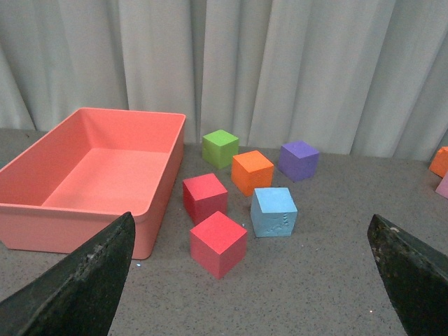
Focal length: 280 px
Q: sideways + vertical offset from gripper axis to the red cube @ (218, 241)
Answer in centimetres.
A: left 1.7, down 20.1
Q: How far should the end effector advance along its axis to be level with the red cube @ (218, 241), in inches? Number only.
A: 7.9
